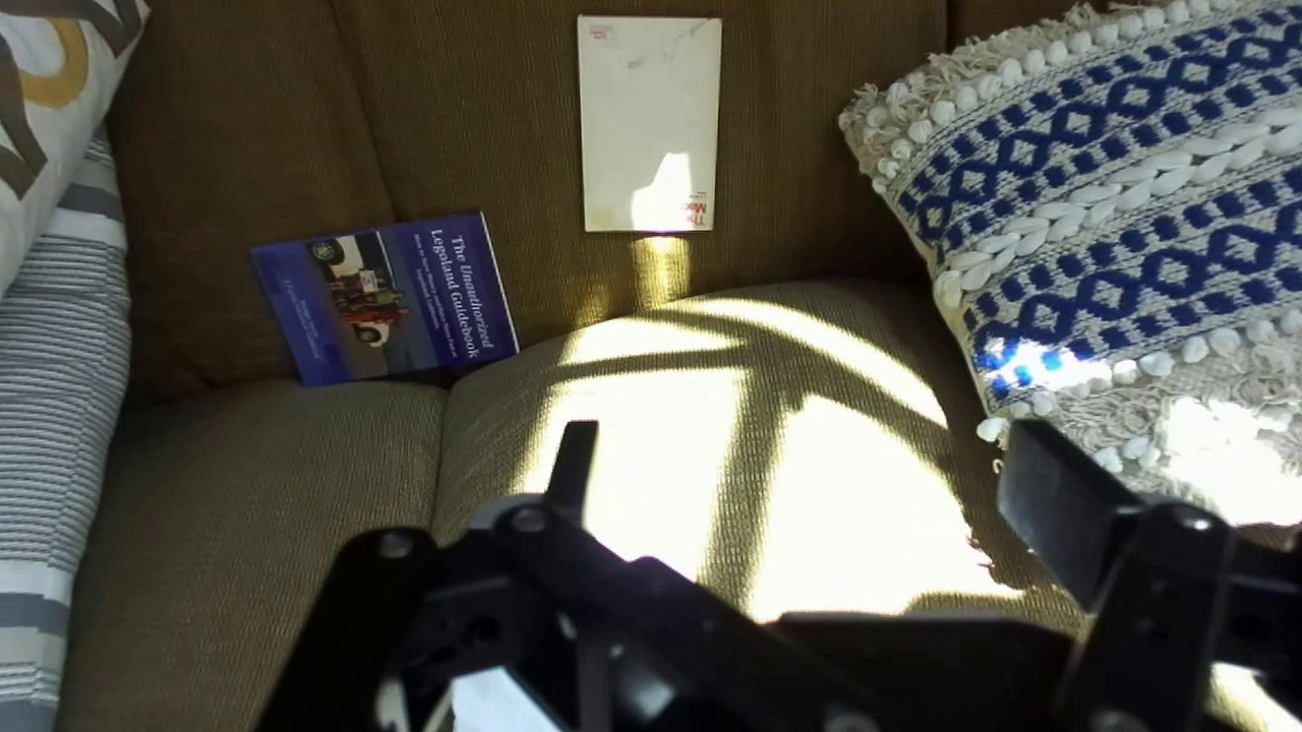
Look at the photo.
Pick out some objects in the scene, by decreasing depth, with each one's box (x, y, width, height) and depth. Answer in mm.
blue paperback book: [252, 212, 267, 173]; 752 mm
white book: [578, 16, 144, 216]; 665 mm
gray striped pillow: [0, 131, 130, 601]; 629 mm
brown couch: [60, 0, 1019, 732]; 595 mm
white patterned pillow: [0, 0, 149, 298]; 567 mm
white patterned pillow: [840, 0, 462, 523]; 530 mm

